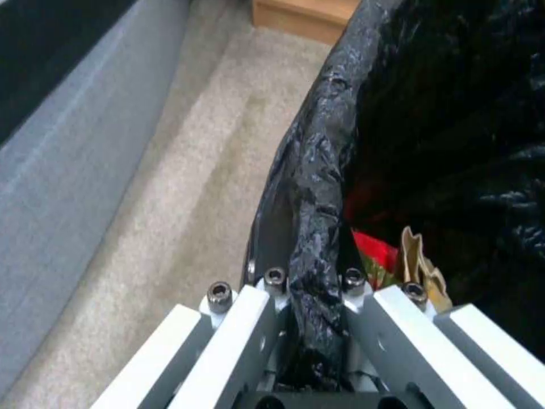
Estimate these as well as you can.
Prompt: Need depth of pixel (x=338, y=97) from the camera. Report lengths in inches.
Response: 4.8 inches

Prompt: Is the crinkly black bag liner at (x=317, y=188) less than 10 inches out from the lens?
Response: Yes

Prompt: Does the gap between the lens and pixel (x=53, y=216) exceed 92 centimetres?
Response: No

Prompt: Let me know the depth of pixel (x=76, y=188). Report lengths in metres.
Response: 0.421 metres

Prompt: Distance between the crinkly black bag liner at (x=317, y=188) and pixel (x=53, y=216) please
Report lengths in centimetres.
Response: 43.9 centimetres

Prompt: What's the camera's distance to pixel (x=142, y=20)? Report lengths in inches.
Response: 20.2 inches

